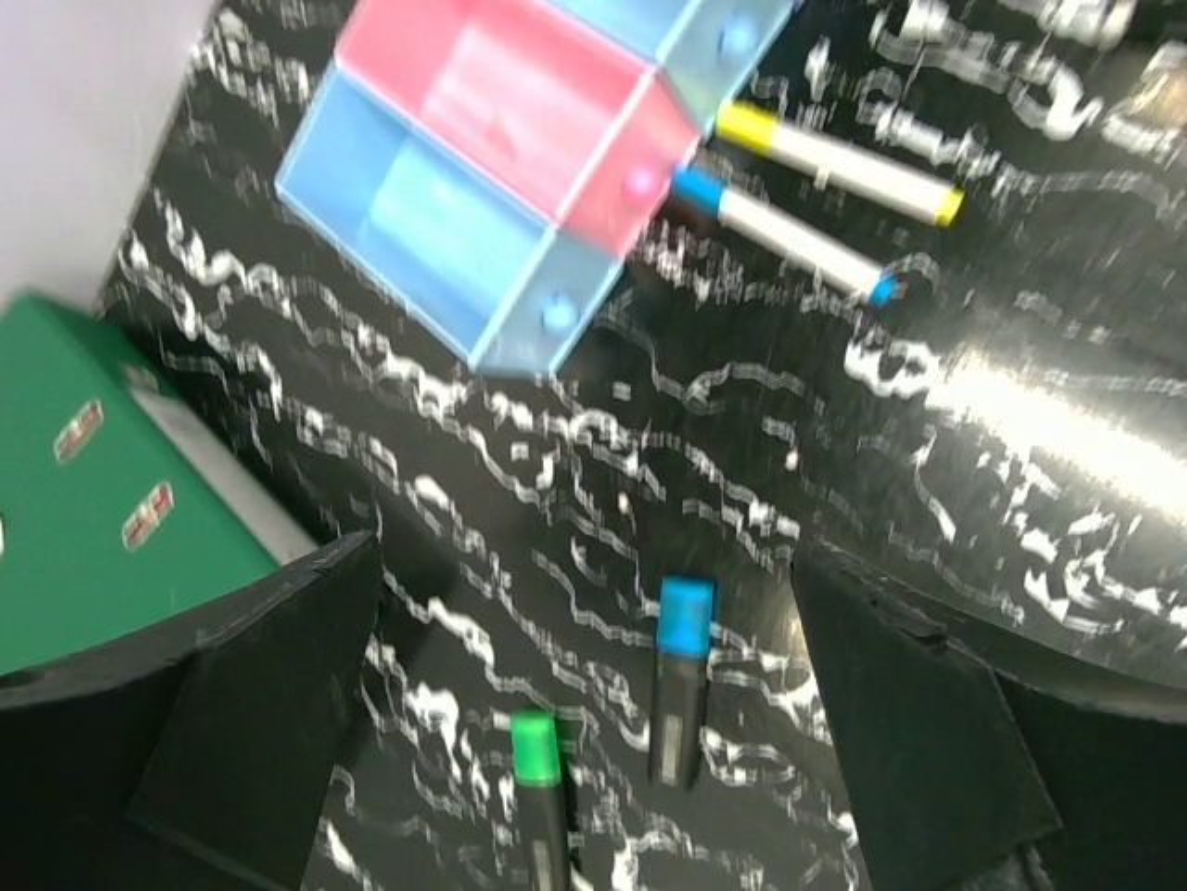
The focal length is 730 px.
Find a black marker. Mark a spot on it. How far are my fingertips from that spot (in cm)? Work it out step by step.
Where the fingertips would meet: pixel (587, 546), depth ≈ 14.9 cm
Black marker: pixel (687, 598), depth ≈ 35.5 cm
Ahead = object depth − fingertip depth = 35.5 − 14.9 = 20.6 cm
Right of the fingertips ≈ 4.7 cm
Down from the fingertips ≈ 5.2 cm
Straight-line distance = √(ahead² + right² + down²) = √(20.6² + 4.7² + 5.2²) = 21.8 cm
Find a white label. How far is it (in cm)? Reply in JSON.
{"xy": [279, 533], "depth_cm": 42.7}
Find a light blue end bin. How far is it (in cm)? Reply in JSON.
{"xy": [405, 232], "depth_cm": 43.6}
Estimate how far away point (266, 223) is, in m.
0.486
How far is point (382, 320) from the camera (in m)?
0.448
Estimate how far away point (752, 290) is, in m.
0.359
